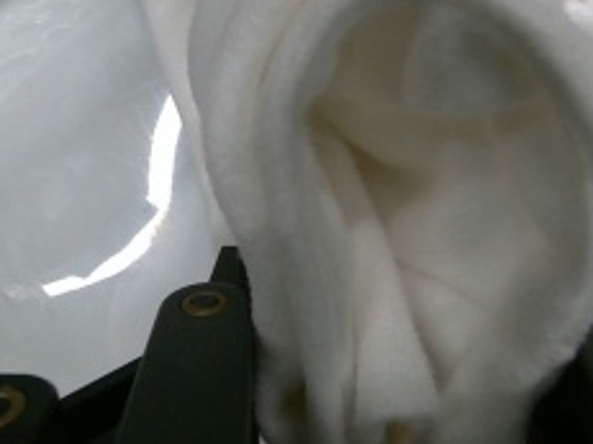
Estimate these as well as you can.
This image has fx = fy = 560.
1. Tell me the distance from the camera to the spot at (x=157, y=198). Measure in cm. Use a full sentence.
From the viewpoint of this photo, the spot at (x=157, y=198) is 13.5 cm away.
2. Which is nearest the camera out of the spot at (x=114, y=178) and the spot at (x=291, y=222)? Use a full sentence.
Between the spot at (x=114, y=178) and the spot at (x=291, y=222), the one that comes first in depth is the spot at (x=291, y=222).
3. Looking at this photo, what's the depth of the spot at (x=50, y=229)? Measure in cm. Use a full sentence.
Measured from the camera, the spot at (x=50, y=229) is 13.8 cm away.
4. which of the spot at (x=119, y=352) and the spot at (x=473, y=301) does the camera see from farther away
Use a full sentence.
Between the spot at (x=119, y=352) and the spot at (x=473, y=301), the object deeper in the scene is the spot at (x=119, y=352).
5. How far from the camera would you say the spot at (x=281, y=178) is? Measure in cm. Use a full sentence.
From the viewpoint of this photo, the spot at (x=281, y=178) is 6.1 cm away.
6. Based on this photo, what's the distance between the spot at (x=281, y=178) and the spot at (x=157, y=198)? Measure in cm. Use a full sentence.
A string stretched from the spot at (x=281, y=178) to the spot at (x=157, y=198) would measure 8.1 cm.
